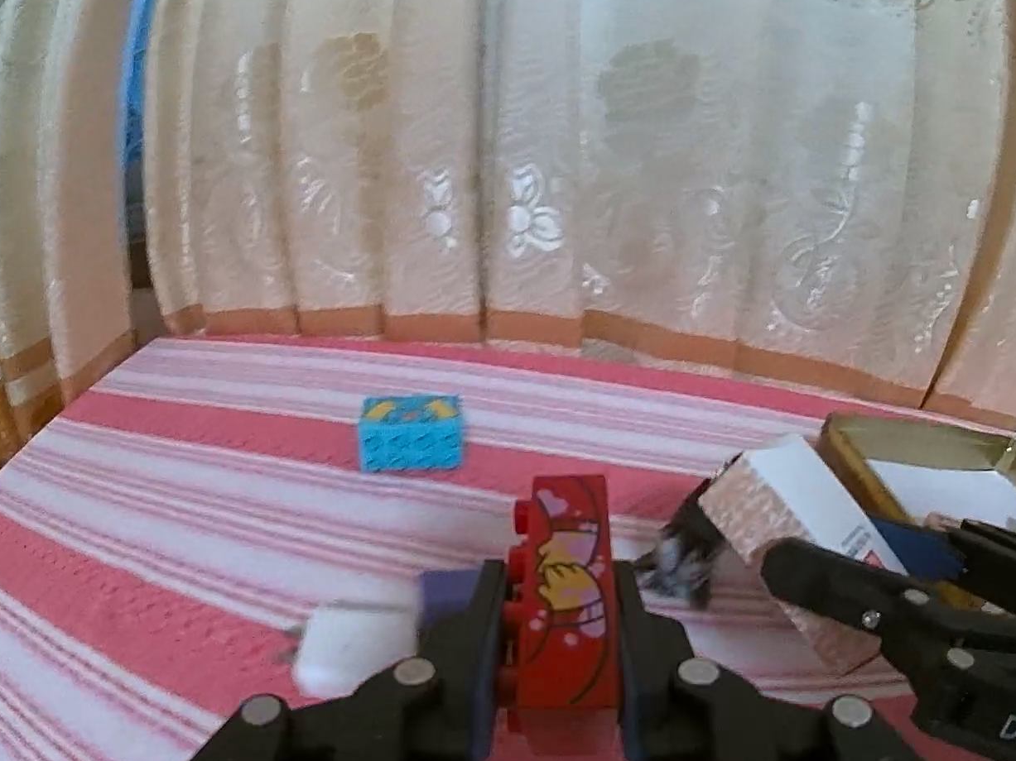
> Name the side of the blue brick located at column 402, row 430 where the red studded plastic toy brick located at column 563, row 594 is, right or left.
right
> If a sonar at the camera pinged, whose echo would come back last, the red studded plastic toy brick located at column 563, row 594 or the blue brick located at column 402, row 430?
the blue brick
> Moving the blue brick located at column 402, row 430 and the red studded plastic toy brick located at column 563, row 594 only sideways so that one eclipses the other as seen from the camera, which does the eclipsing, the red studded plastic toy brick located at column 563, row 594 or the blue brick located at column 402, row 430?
the red studded plastic toy brick
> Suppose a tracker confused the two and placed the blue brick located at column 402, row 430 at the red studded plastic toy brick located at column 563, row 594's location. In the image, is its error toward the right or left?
right
